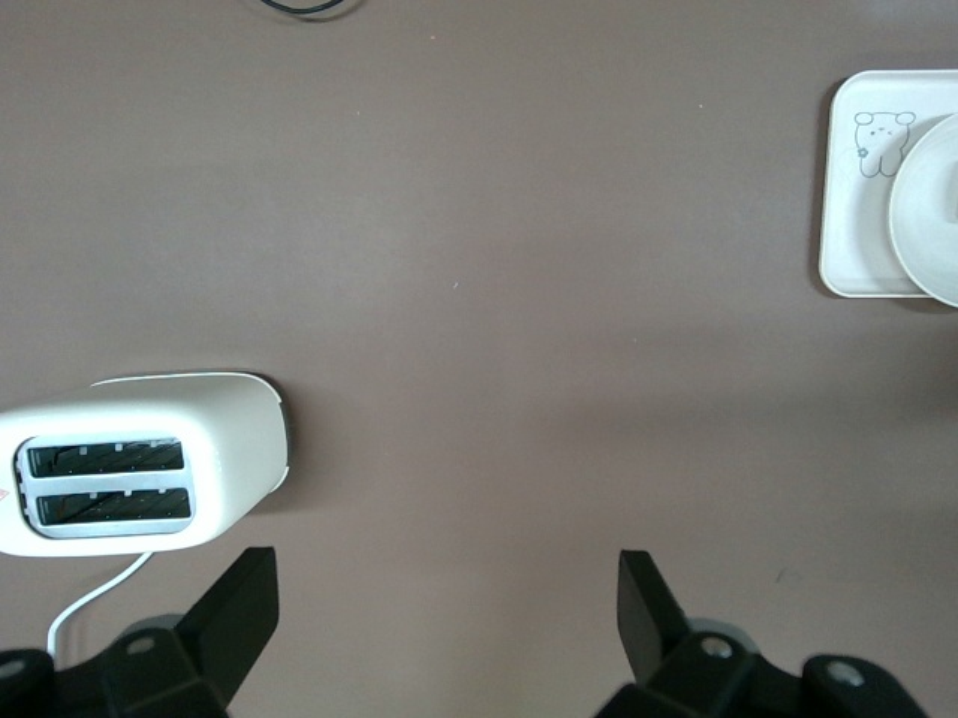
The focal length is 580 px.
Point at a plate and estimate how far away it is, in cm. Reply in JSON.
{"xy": [922, 208], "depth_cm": 58.8}
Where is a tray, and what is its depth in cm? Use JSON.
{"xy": [883, 108], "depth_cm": 57.6}
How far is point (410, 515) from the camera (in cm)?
63.8
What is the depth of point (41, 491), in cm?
47.9
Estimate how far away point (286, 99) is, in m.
0.58
